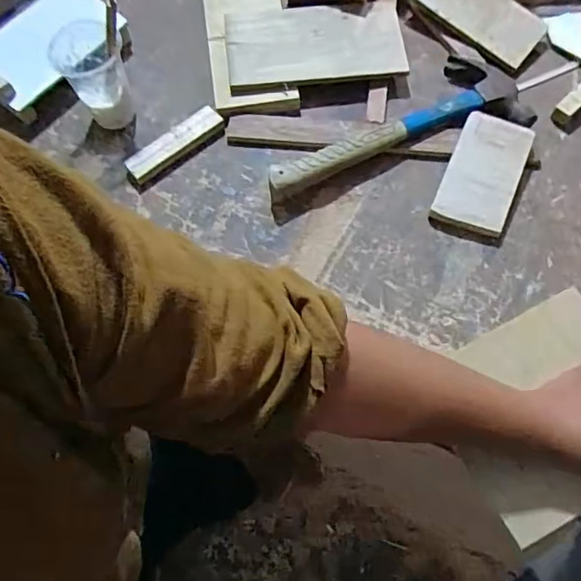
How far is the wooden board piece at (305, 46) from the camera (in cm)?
60.0
